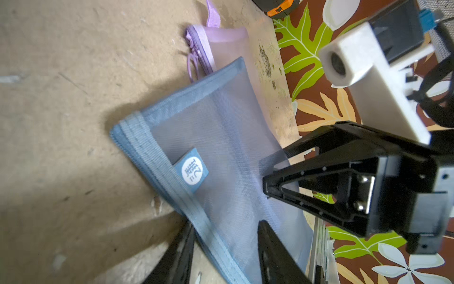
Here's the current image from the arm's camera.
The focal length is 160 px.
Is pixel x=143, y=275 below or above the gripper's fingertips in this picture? below
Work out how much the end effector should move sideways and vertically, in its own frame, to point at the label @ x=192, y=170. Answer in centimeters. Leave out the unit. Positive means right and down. -2.1, -2.7
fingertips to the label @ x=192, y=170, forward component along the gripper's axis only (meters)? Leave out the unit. 0.019
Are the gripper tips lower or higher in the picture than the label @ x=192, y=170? lower
